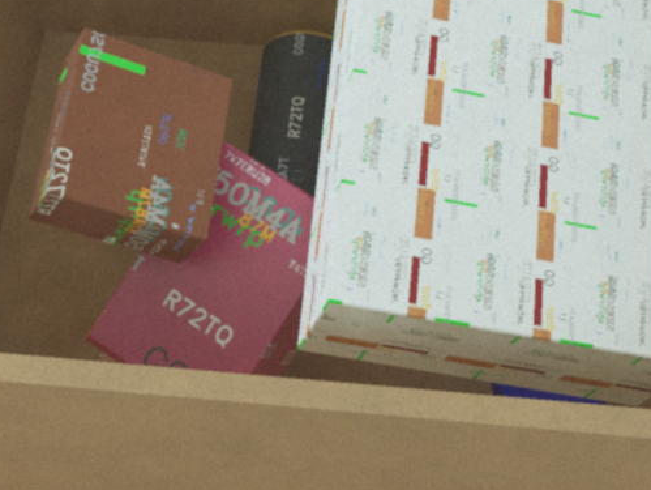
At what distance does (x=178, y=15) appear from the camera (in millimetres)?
794

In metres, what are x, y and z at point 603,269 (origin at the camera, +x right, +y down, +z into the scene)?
(0.113, 0.010, 0.558)

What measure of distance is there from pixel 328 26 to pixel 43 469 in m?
0.313

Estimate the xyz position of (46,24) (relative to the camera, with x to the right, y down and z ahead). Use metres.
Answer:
(-0.167, -0.132, 0.818)

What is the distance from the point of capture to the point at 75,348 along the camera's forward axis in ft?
2.424

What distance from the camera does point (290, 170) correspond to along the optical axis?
72.0cm

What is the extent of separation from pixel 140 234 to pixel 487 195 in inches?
5.93

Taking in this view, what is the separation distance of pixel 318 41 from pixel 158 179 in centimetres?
19.6

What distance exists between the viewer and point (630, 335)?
0.550 meters

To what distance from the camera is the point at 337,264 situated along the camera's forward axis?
535mm

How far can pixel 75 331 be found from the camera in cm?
74.3

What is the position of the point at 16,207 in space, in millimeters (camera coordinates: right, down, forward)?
(-175, -21, 775)

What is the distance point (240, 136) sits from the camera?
0.790 m

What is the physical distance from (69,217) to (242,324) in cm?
9.2

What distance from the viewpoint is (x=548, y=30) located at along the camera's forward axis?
0.596 m

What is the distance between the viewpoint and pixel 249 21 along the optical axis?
0.793 metres
